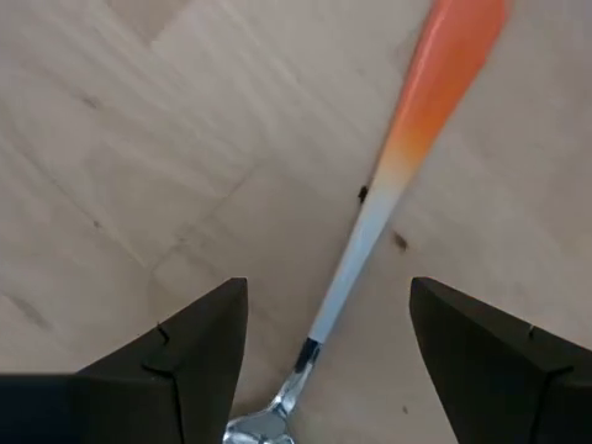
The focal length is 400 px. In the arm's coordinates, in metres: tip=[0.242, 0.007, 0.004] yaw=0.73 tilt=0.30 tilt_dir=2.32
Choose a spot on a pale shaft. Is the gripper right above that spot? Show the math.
Pale shaft: pixel (355, 267)
Going straight down, the gripper lands at: (324, 282)
Error right in the image ≈ 0.010 m
Error up in the image ≈ 0.005 m
Image right, in the arm's axes = (cos(yaw), sin(yaw)) = (cos(0.73), sin(0.73)) = (0.745, 0.667)
Image up, in the arm's axes = (-sin(yaw), cos(yaw)) = (-0.667, 0.745)
Move = error right × image right + error up × image up = 0.010 × (0.745, 0.667) + 0.005 × (-0.667, 0.745) = (0.004, 0.010) m
New position = tip + move = (0.242, 0.007) + (0.004, 0.010) = (0.246, 0.017) m
Length of the move = √(0.004² + 0.010²) = 0.011 m
Lined up (within 0.02 m)? 0.011 < 0.02, so yes
